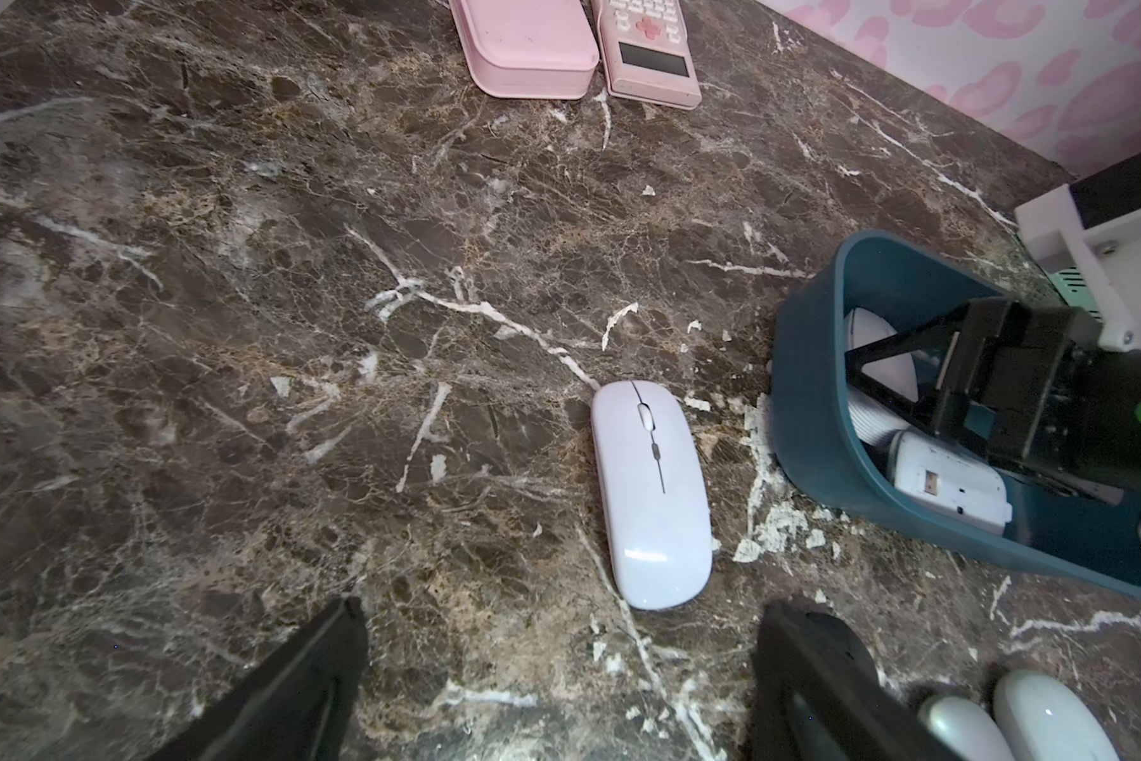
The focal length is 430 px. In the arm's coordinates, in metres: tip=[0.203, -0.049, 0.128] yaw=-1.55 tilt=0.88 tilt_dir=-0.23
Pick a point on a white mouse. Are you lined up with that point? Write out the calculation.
White mouse: at (653, 489)
Where the gripper would land if lowered straight down: (485, 588)
Offset right in the image ~ 0.078 m
Offset up in the image ~ 0.041 m
Image right, in the arm's axes = (cos(yaw), sin(yaw)) = (cos(-1.55), sin(-1.55)) = (0.021, -1.000)
Image up, in the arm's axes = (-sin(yaw), cos(yaw)) = (1.000, 0.021)
Move = offset right * image right + offset up * image up = 0.078 * (0.021, -1.000) + 0.041 * (1.000, 0.021) = (0.043, -0.077) m
Target = tip + move = (0.203, -0.049) + (0.043, -0.077) = (0.246, -0.126) m
Length of the move = sqrt(0.043**2 + (-0.077)**2) = 0.088 m
Lined up (within 0.02 m)? 0.088 >= 0.02, so no
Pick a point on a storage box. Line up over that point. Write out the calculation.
Storage box: at (527, 40)
Where the gripper would land if lowered straight down: (485, 588)
Offset right in the image ~ 0.005 m
Offset up in the image ~ 0.310 m
Image right, in the arm's axes = (cos(yaw), sin(yaw)) = (cos(-1.55), sin(-1.55)) = (0.021, -1.000)
Image up, in the arm's axes = (-sin(yaw), cos(yaw)) = (1.000, 0.021)
Move = offset right * image right + offset up * image up = 0.005 * (0.021, -1.000) + 0.310 * (1.000, 0.021) = (0.310, 0.002) m
Target = tip + move = (0.203, -0.049) + (0.310, 0.002) = (0.513, -0.047) m
Length of the move = sqrt(0.310**2 + 0.002**2) = 0.310 m
Lined up before the move (within 0.02 m)? 0.310 >= 0.02, so no
